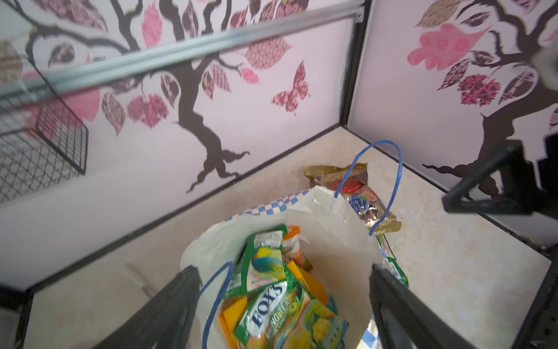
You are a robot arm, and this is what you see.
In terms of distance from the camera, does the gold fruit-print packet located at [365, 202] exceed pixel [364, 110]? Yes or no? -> No
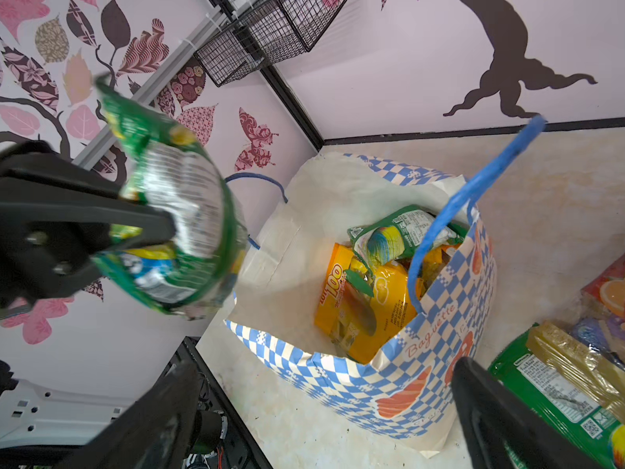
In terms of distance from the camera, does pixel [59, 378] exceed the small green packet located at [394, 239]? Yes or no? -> Yes
